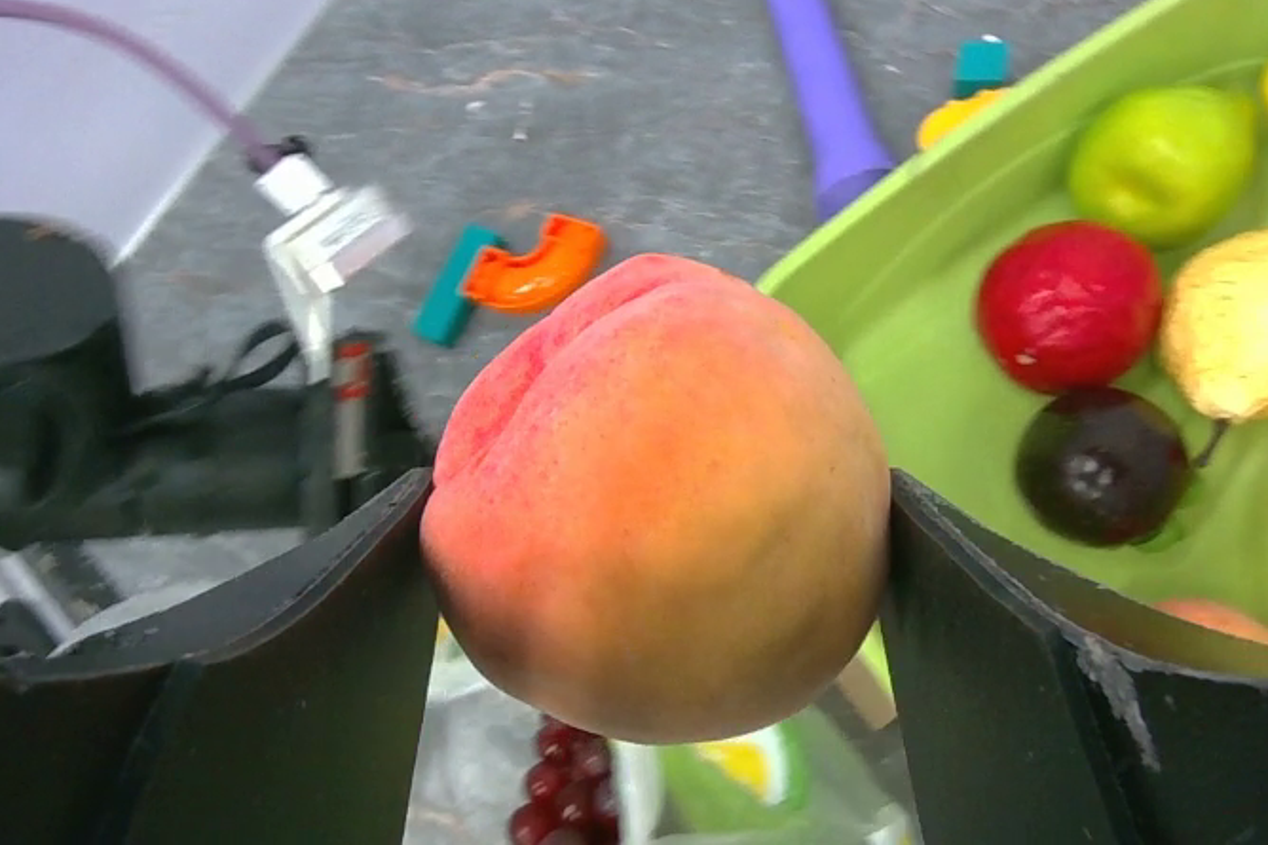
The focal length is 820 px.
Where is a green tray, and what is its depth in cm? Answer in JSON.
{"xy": [879, 276], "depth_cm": 39.0}
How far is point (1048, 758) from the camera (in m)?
0.077
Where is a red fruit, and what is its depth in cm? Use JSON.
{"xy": [1069, 293], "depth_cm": 32.4}
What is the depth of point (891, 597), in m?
0.130
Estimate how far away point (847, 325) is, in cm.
40.0
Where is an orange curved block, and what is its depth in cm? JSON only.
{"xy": [517, 283], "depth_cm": 47.4}
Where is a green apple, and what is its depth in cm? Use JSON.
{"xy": [1164, 160], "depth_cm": 33.6}
